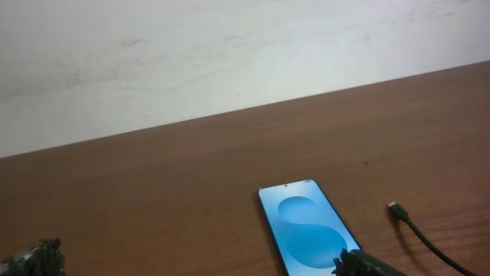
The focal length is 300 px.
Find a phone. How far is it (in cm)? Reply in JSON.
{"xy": [313, 235], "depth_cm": 30.6}
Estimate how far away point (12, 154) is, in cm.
62.6
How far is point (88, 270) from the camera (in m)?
0.326
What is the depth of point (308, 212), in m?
0.332
